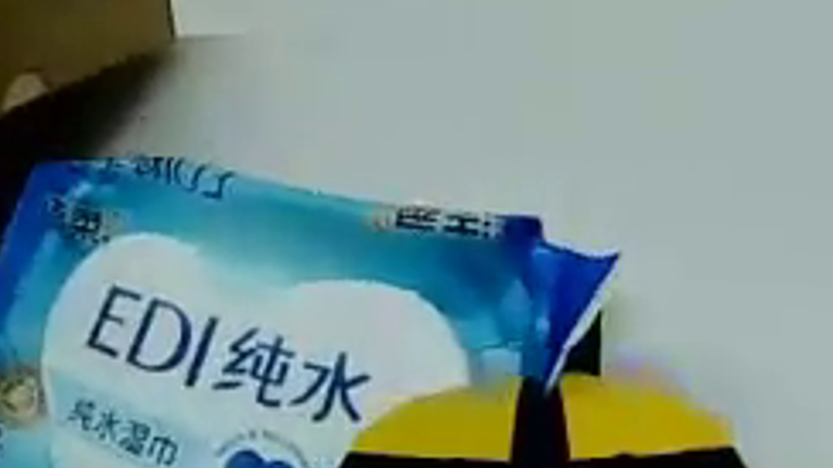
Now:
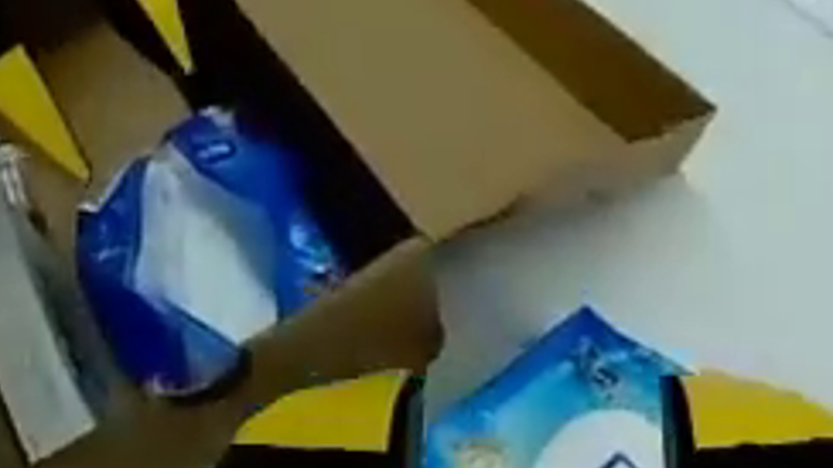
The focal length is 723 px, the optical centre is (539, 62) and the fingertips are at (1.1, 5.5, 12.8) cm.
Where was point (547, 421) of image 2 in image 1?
[48, 302]
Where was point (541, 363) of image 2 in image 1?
[25, 249]
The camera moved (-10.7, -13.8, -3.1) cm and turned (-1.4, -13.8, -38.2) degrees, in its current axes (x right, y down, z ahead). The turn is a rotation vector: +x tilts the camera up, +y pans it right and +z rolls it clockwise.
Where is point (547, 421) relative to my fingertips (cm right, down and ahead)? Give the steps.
Match in image 1: (48, 302)
Lens distortion: too large to triangulate
Estimated depth ~ 21.7 cm
Right of the camera ~ 0.3 cm
Down from the camera ~ 11.8 cm
Offset = (right, down, depth) - fingertips = (0.3, 11.8, 21.7) - (1.1, 5.5, 12.8) = (-0.8, 6.3, 8.9) cm
Would closing now pinch that exact spot? no
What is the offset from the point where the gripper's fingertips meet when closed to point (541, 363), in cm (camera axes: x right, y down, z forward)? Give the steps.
Match in image 1: (25, 249)
Lens distortion: too large to triangulate
Estimated depth ~ 23.0 cm
Right of the camera ~ 0.0 cm
Down from the camera ~ 10.2 cm
Offset = (right, down, depth) - fingertips = (0.0, 10.2, 23.0) - (1.1, 5.5, 12.8) = (-1.1, 4.7, 10.2) cm
Would closing now pinch that exact spot? no
